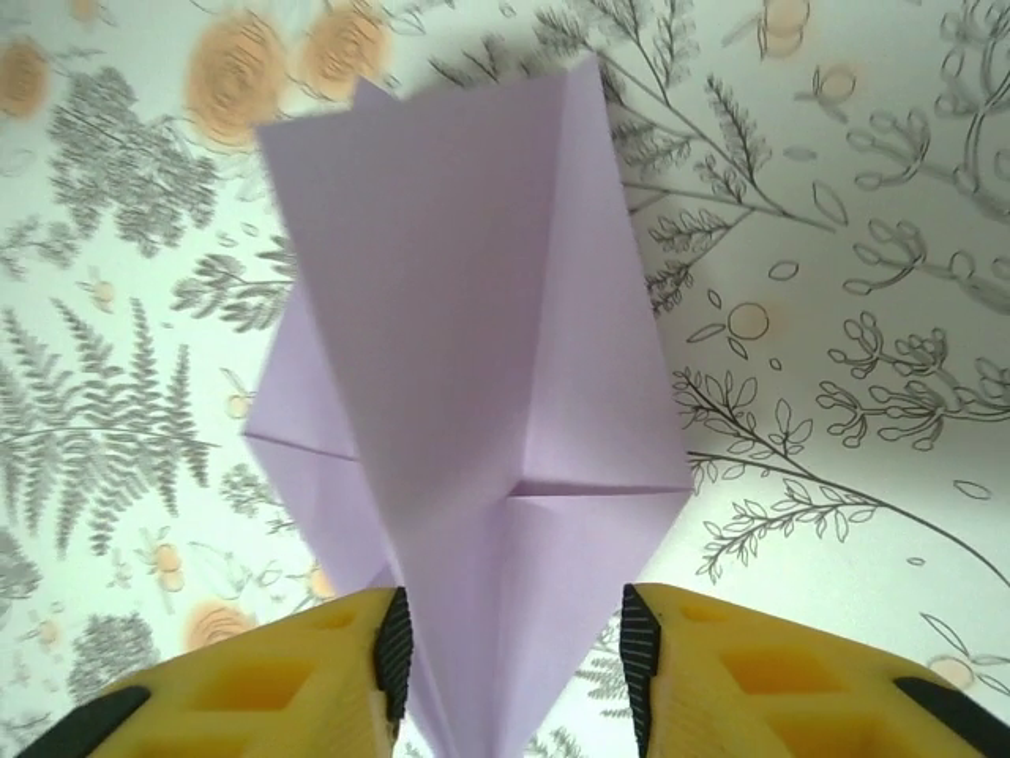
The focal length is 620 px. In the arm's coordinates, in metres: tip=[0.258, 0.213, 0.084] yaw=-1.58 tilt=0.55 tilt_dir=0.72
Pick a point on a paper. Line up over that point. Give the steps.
Paper: pixel (464, 425)
Going straight down, the gripper lands at: (609, 516)
Gap right in the image ~ -0.030 m
Gap up in the image ~ 0.023 m
Image right, in the arm's axes = (cos(yaw), sin(yaw)) = (cos(-1.58), sin(-1.58)) = (-0.009, -1.000)
Image up, in the arm's axes = (-sin(yaw), cos(yaw)) = (1.000, -0.009)
Move = gap right * image right + gap up * image up = -0.030 * (-0.009, -1.000) + 0.023 * (1.000, -0.009) = (0.023, 0.030) m
Target = tip + move = (0.258, 0.213) + (0.023, 0.030) = (0.281, 0.243) m
Length of the move = sqrt(0.023**2 + 0.030**2) = 0.038 m
Lined up before moving (within 0.02 m)? 0.038 >= 0.02, so no
